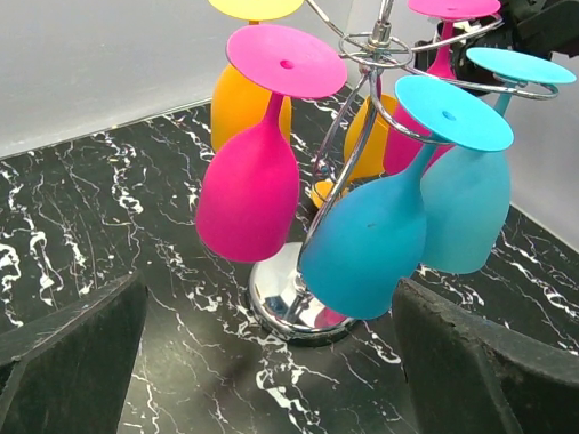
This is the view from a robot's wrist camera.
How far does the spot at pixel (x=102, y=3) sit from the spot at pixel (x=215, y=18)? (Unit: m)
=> 0.199 meters
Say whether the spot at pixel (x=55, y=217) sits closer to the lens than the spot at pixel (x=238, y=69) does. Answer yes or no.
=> No
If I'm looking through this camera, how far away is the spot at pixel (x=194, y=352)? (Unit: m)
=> 0.486 meters
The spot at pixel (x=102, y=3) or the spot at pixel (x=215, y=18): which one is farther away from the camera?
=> The spot at pixel (x=215, y=18)
